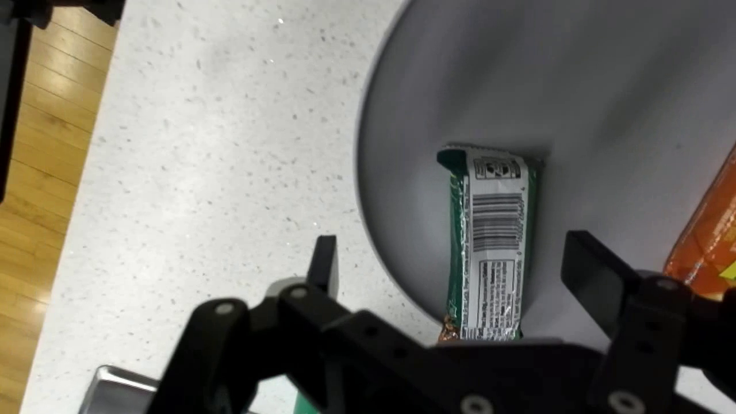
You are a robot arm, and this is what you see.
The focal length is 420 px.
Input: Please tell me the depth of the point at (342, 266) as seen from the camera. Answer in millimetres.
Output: 268
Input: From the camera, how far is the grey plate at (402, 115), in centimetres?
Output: 22.5
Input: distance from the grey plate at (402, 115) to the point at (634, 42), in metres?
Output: 0.119
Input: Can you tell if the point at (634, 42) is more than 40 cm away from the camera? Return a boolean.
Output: False
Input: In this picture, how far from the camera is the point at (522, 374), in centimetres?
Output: 8.9
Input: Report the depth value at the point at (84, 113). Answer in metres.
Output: 1.071
